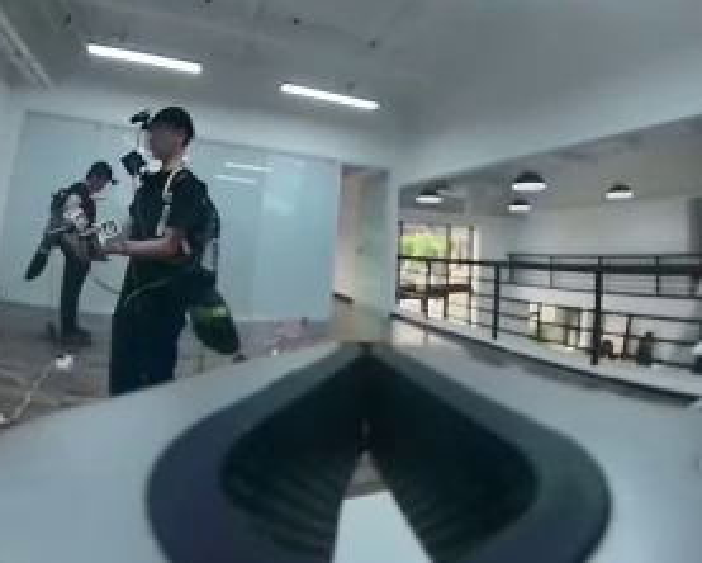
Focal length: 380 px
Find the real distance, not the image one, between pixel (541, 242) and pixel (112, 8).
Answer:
roughly 18.1 ft
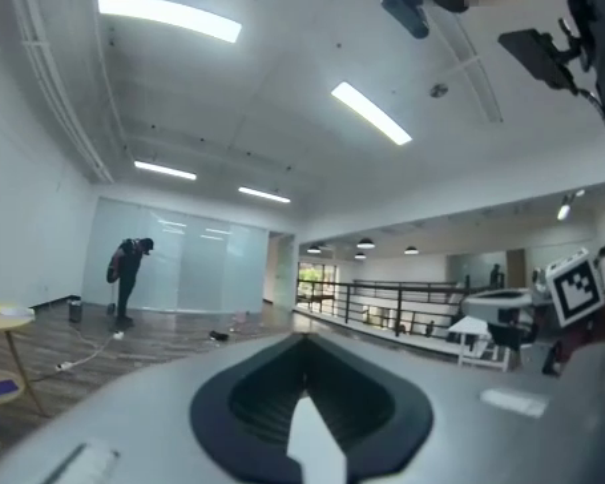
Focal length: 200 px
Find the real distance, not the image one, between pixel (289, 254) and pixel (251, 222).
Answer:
roughly 4.3 ft
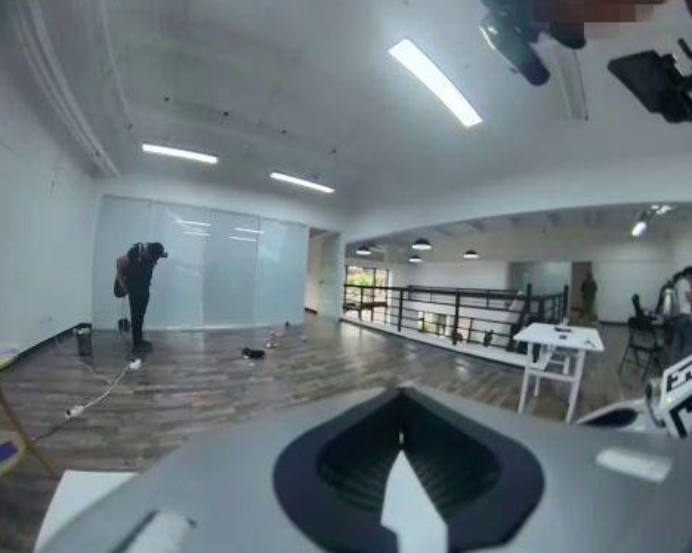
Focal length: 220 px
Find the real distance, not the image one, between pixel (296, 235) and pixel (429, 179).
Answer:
roughly 9.3 ft
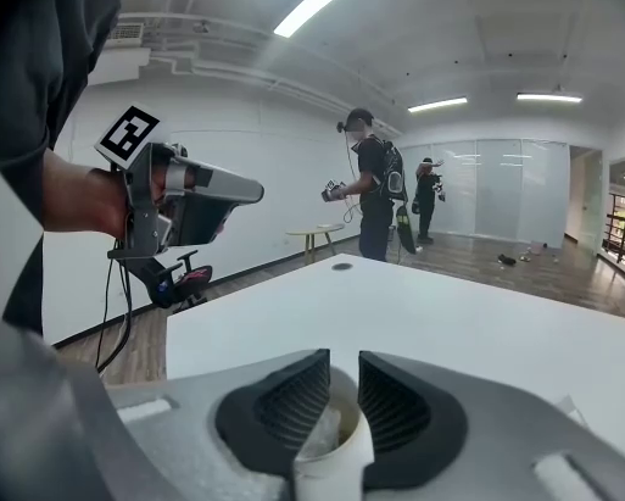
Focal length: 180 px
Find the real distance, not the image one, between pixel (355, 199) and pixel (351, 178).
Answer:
roughly 1.4 ft
